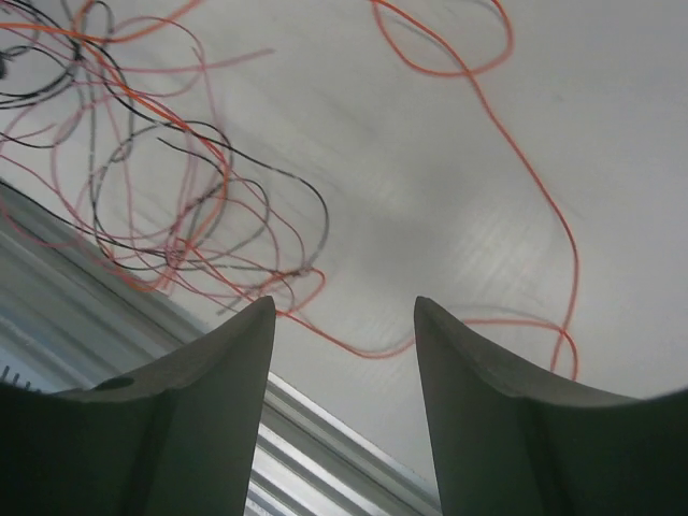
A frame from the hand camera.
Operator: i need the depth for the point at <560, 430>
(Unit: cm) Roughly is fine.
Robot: In camera coordinates, the point at <560, 430> has a depth of 5 centimetres.
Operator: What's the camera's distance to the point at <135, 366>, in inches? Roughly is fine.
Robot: In this image, the depth of the point at <135, 366> is roughly 13 inches.
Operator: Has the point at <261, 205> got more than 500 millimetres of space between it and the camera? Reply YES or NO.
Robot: NO
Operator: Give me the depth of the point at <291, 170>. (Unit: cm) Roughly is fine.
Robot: The distance from the camera to the point at <291, 170> is 29 centimetres.
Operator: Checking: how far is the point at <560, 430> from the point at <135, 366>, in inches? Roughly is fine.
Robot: The real-world distance between the point at <560, 430> and the point at <135, 366> is approximately 14 inches.
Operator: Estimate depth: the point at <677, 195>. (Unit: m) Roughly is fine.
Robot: Relative to the camera, the point at <677, 195> sits at a depth of 0.25 metres.
